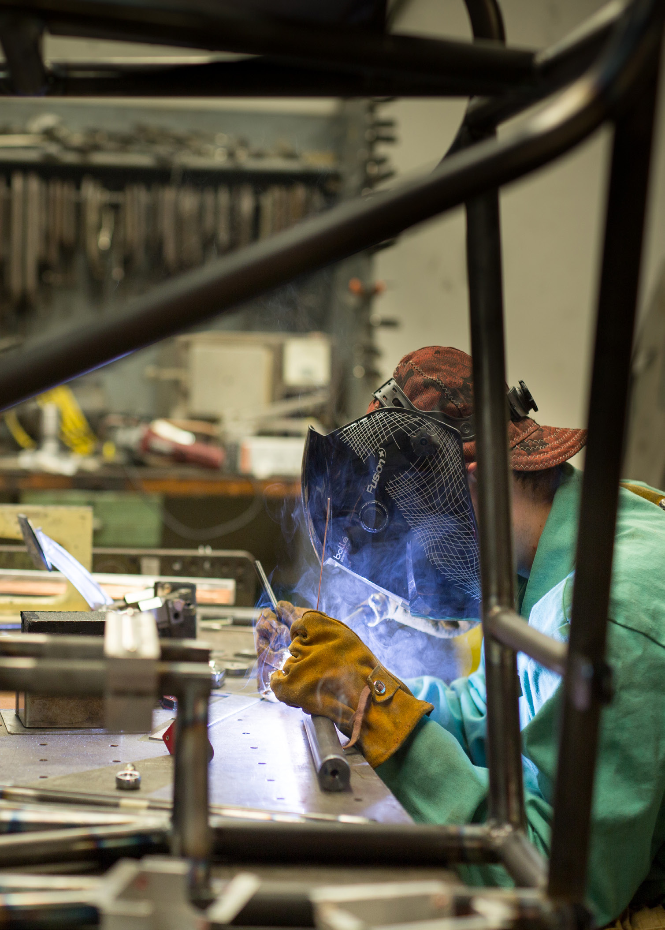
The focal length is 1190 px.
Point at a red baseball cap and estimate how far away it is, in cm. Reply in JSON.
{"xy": [456, 400], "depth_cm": 150.1}
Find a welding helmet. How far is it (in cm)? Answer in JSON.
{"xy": [399, 505], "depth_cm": 143.4}
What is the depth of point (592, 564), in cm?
82.6
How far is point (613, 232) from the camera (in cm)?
80.2
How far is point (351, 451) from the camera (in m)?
1.425
